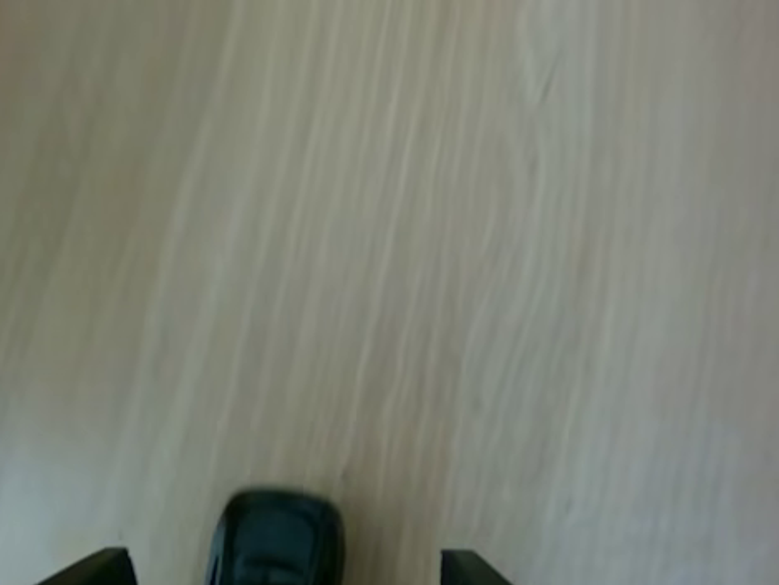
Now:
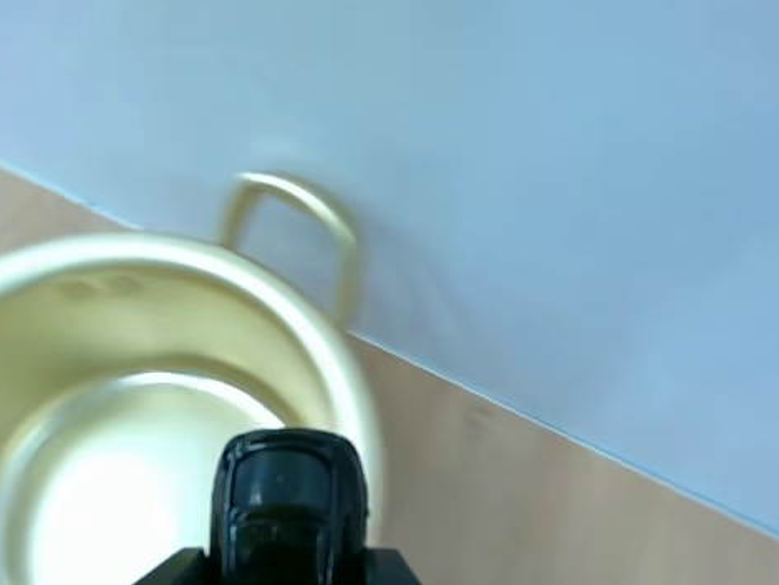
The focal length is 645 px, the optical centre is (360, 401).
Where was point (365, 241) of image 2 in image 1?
out of view
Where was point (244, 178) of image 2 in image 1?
out of view
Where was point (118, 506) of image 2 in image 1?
out of view
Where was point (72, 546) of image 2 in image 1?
out of view
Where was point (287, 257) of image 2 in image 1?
out of view
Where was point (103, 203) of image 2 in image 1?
out of view
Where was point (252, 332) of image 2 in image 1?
out of view
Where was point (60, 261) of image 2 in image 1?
out of view
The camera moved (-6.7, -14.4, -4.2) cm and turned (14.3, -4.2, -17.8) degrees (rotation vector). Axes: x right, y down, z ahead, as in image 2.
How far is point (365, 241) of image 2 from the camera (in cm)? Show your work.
In image 1: out of view, so can't triangulate
Depth by eye ≈ 22.2 cm
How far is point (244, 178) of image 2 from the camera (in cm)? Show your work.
In image 1: out of view, so can't triangulate
Depth by eye ≈ 20.9 cm
